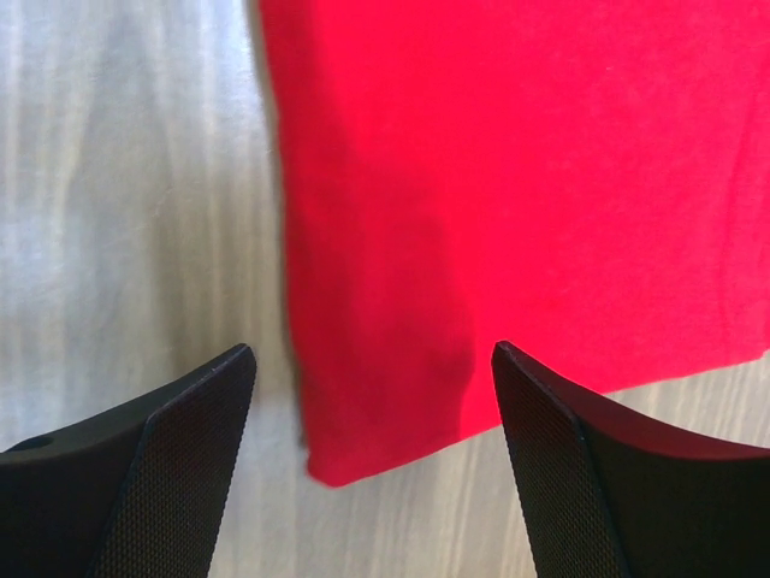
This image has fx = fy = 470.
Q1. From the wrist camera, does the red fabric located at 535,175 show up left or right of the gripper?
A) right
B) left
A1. A) right

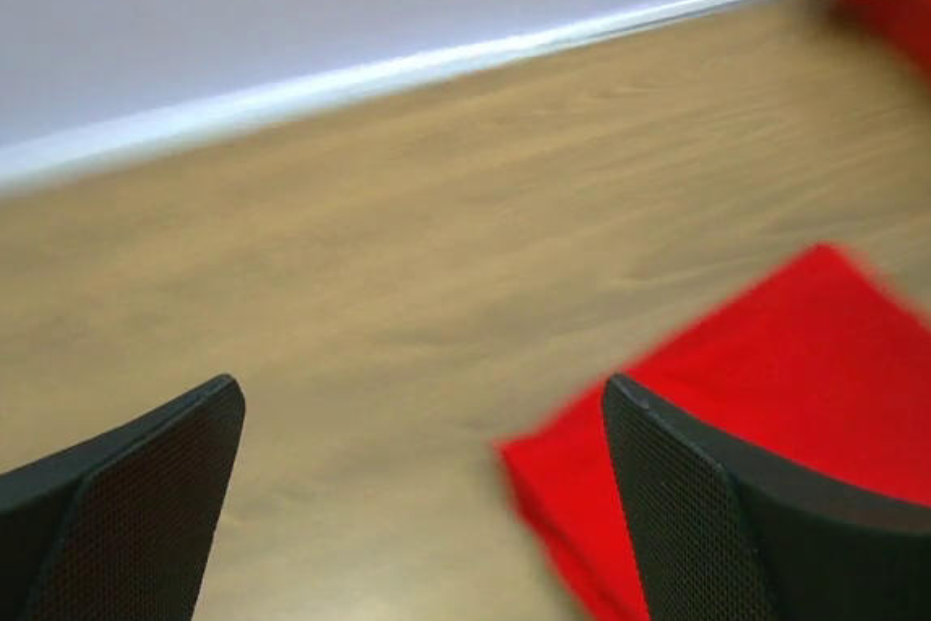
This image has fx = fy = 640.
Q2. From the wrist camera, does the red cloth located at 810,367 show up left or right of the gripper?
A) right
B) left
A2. A) right

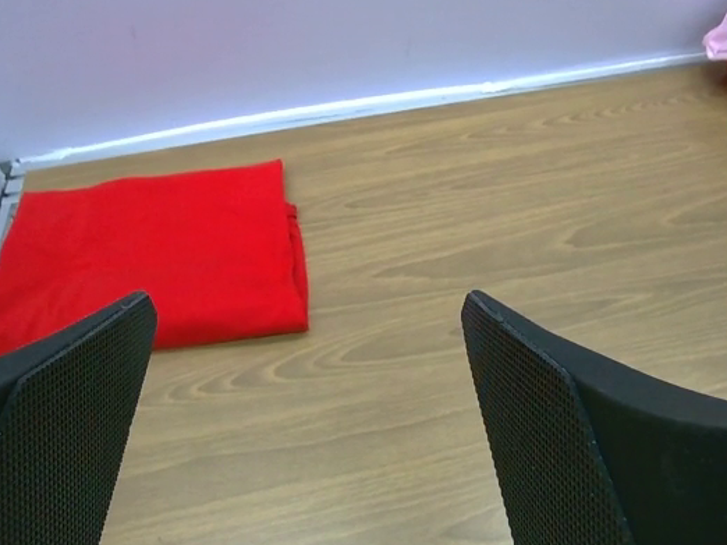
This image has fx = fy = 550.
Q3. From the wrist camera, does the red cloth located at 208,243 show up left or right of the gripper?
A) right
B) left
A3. B) left

